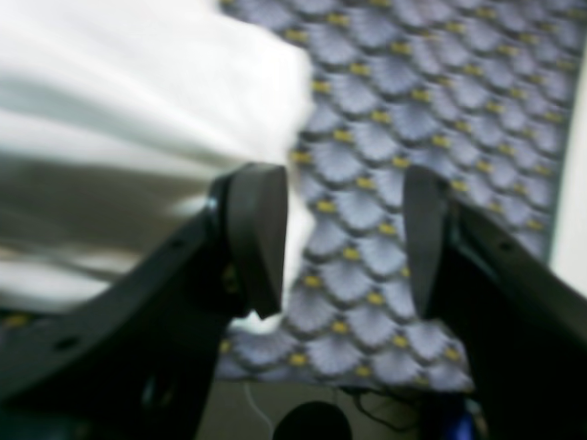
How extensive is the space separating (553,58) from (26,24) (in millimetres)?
303

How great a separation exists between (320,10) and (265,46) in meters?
0.051

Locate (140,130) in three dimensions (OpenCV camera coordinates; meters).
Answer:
(-0.065, -0.039, 0.169)

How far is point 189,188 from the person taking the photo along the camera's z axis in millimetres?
173

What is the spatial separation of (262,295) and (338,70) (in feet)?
0.480

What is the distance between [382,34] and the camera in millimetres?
202

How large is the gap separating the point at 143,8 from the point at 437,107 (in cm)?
15.9

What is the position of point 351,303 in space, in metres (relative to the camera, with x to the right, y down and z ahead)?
(0.032, 0.046, 0.198)

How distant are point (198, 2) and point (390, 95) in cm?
10.7

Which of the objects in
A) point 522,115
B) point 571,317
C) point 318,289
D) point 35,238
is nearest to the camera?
point 571,317

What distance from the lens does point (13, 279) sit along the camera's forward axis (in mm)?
155

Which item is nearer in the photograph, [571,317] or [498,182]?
[571,317]

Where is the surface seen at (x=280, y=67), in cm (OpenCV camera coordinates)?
(-0.5, -7.0, 16.9)

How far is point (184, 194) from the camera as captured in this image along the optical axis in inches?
6.78

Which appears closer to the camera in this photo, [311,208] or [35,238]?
[35,238]

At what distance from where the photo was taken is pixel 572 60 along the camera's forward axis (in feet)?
0.795

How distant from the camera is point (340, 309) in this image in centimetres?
19.6

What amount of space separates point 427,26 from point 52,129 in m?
0.200

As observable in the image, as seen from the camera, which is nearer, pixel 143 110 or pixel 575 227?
pixel 143 110

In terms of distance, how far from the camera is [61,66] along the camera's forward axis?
16.1cm

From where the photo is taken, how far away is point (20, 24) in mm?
157

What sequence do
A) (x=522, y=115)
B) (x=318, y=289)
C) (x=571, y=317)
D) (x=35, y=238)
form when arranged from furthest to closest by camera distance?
(x=522, y=115) → (x=318, y=289) → (x=35, y=238) → (x=571, y=317)

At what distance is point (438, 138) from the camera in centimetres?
21.0
